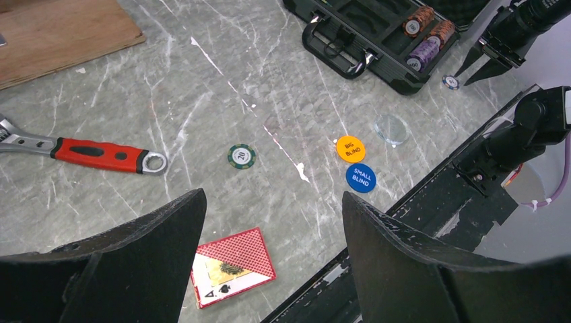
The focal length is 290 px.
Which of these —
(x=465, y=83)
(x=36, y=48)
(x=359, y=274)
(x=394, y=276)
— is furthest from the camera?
(x=465, y=83)

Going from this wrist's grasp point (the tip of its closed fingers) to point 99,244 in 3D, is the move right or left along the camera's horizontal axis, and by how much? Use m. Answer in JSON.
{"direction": "left", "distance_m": 0.044}

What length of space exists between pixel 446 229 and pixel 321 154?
8.68 inches

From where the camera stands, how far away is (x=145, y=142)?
399mm

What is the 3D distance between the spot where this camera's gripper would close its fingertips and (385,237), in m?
0.072

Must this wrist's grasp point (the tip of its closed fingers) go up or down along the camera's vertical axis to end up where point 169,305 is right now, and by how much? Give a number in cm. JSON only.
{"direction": "down", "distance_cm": 3.4}

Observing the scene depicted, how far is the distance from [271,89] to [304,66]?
8.8cm

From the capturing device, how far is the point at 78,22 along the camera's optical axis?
1.484 ft

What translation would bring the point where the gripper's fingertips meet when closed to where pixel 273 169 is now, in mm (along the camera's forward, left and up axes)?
(274, 10, 8)

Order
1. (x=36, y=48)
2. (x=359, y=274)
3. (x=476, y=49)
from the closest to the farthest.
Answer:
(x=359, y=274)
(x=36, y=48)
(x=476, y=49)

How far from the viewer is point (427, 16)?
58.1 centimetres

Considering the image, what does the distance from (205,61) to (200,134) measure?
0.474ft

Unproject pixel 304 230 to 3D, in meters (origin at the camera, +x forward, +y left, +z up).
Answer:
(0.392, -0.026, -0.091)

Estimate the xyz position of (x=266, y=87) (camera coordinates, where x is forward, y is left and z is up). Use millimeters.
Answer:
(490, 30, 127)

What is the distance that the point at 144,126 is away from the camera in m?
0.409

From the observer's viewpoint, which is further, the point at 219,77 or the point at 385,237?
the point at 219,77

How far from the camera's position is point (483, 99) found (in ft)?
1.983

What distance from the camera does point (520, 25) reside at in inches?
17.80

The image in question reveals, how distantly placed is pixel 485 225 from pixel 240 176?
390mm

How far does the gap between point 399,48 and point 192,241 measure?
22.03 inches

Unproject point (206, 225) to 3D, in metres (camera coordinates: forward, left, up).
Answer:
(0.367, 0.099, -0.079)

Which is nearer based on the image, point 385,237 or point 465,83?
point 385,237

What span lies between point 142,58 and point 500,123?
681 millimetres

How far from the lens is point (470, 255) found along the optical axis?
0.232ft

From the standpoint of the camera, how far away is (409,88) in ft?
1.736

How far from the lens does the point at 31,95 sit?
0.393 m

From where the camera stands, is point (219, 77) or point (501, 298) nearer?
point (501, 298)
